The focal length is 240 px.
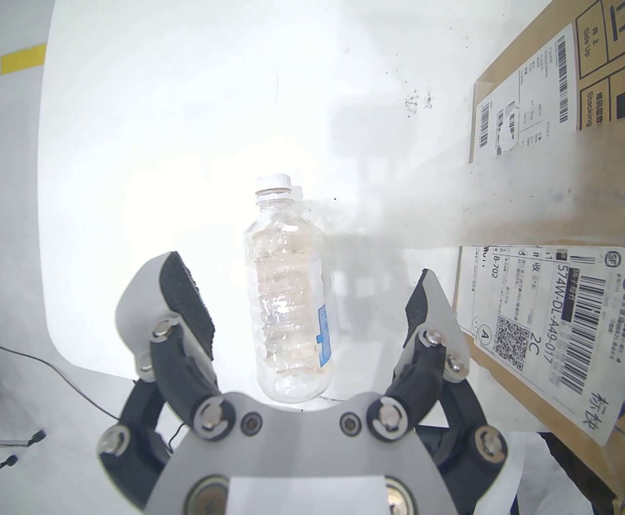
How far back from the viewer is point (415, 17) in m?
0.189

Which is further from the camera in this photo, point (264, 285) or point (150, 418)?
point (264, 285)

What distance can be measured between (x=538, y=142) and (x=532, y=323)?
10.3cm

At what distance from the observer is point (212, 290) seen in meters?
0.244

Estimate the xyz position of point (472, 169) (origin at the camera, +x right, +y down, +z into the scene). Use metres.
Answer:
(0.144, -0.077, 0.192)

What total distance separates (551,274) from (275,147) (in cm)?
22.1

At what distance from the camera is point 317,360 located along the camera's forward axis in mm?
179

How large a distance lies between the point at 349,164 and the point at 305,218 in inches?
2.52

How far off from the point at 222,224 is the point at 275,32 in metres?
0.185

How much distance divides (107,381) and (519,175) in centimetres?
149.8

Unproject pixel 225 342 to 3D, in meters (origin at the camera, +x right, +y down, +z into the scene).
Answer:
(-0.085, 0.089, 0.251)

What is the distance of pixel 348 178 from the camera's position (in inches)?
8.45

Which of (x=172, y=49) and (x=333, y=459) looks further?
(x=172, y=49)

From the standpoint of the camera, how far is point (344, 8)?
0.194 metres

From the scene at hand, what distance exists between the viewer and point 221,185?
0.748ft

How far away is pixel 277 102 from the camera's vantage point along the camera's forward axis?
212mm

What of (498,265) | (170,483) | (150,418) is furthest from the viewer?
(498,265)

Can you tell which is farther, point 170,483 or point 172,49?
point 172,49

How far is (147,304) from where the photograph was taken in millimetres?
87

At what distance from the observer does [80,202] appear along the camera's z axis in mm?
246

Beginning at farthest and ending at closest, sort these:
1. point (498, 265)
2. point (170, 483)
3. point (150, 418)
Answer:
1. point (498, 265)
2. point (150, 418)
3. point (170, 483)

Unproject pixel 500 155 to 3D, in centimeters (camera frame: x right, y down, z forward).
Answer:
(13.8, -7.4, 15.6)

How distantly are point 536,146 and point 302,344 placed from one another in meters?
0.194
